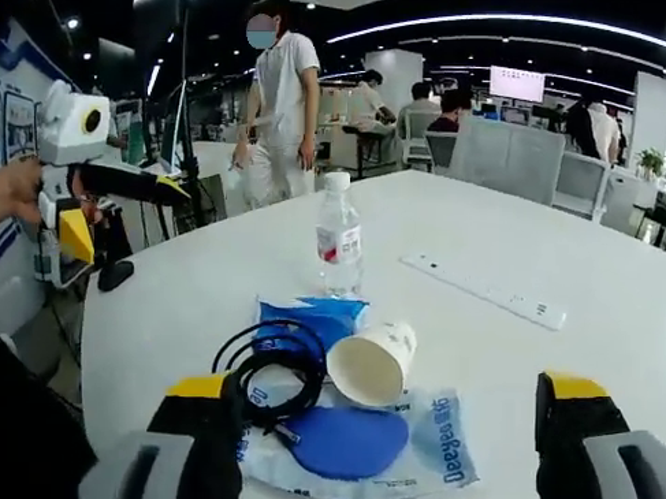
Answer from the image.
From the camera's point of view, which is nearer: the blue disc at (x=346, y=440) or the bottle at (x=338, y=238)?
the blue disc
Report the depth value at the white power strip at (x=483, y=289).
42.3 centimeters
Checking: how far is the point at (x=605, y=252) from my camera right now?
48.9 centimeters
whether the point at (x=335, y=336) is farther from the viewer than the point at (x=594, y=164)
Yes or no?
no
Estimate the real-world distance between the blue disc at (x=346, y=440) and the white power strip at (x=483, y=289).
32.9 centimeters
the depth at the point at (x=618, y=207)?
174.5 centimeters
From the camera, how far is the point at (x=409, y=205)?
77.6 centimeters
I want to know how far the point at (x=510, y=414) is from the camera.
22.6 centimeters
